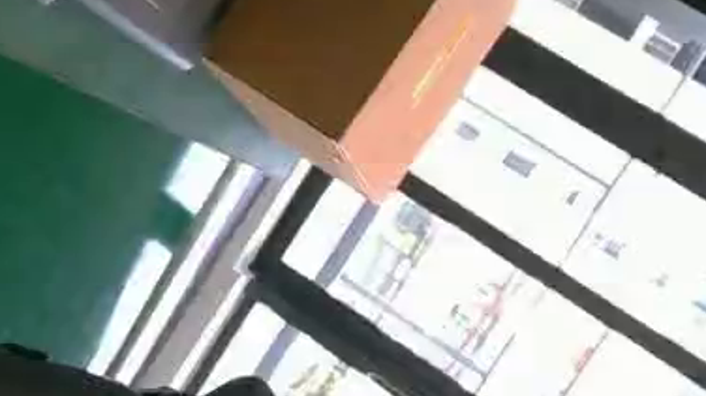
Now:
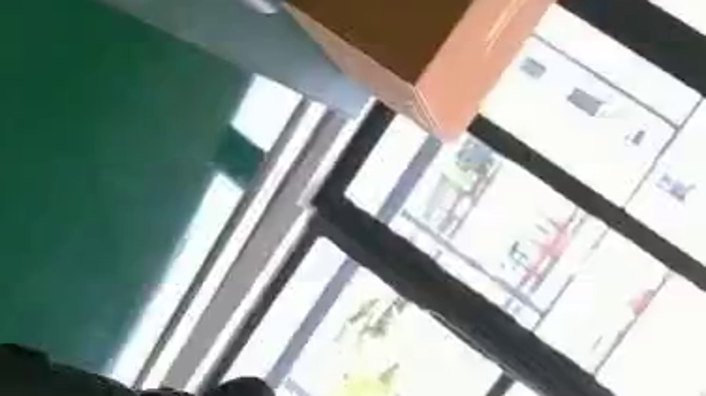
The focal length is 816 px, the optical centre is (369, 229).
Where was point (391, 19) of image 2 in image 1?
[314, 76]
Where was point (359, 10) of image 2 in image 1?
[281, 67]
